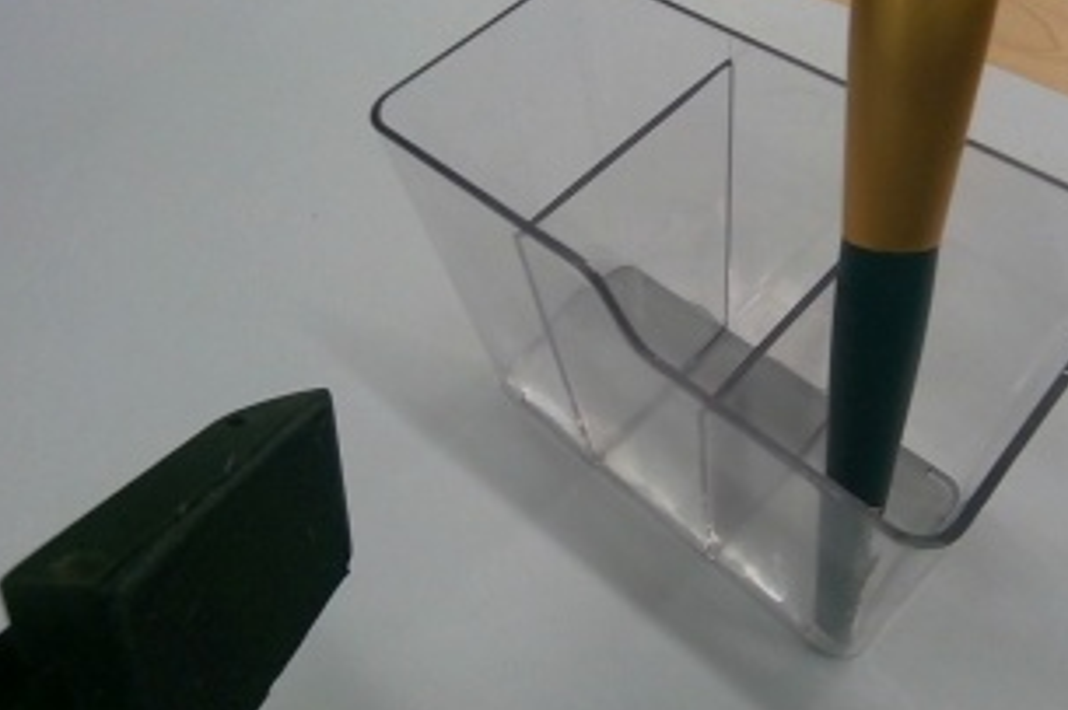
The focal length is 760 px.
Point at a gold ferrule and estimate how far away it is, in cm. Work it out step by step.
Location: (922, 5)
Edges: (847, 98), (973, 109)
Size in the image = sqrt((973 - 847)^2 + (109 - 98)^2) = 126 px
Actual size: about 1.8 cm
Depth = focal length * actual size / size in the image = 760 * 1.8 / 126 = 10.9 cm
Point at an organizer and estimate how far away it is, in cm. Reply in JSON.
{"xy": [639, 264], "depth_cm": 18.5}
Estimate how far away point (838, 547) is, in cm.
12.6
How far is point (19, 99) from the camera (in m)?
0.33
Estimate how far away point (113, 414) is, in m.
0.24
